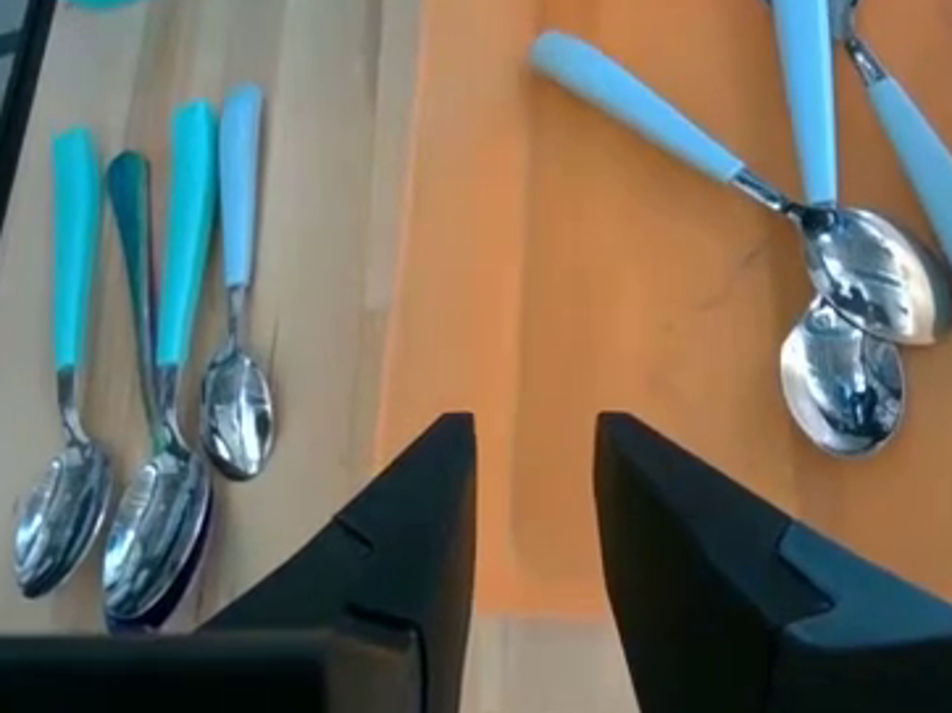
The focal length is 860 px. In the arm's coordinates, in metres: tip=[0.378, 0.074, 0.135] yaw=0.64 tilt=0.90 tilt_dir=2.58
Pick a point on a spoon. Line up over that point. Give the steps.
Spoon: at (240, 427)
Going straight down, the gripper lands at: (729, 599)
Gap right in the picture ~ -0.152 m
Gap up in the picture ~ 0.062 m
Picture right, in the arm's axes = (cos(yaw), sin(yaw)) = (cos(0.64), sin(0.64)) = (0.802, 0.597)
Picture up, in the arm's axes = (-sin(yaw), cos(yaw)) = (-0.597, 0.802)
Move = gap right * picture right + gap up * picture up = -0.152 * (0.802, 0.597) + 0.062 * (-0.597, 0.802) = (-0.159, -0.041) m
Goal = tip + move = (0.378, 0.074) + (-0.159, -0.041) = (0.219, 0.033) m
Length of the move = sqrt((-0.159)**2 + (-0.041)**2) = 0.164 m
Lined up to begin with (within 0.02 m)? 0.164 >= 0.02, so no
